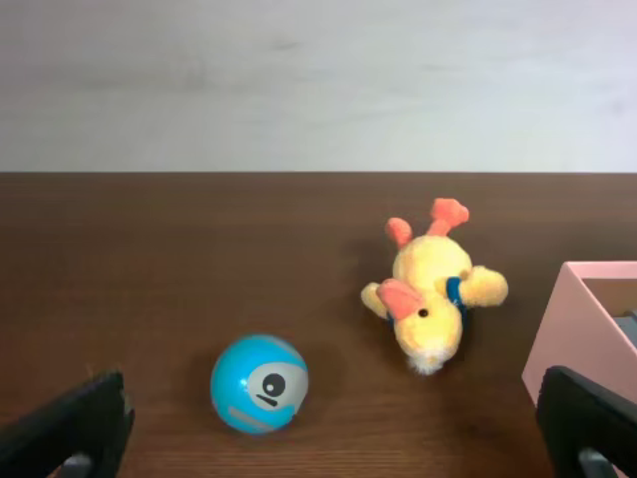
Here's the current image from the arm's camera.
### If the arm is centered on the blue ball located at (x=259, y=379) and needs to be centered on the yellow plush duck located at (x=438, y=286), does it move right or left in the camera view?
Right

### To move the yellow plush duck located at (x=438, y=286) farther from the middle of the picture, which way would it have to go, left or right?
Right

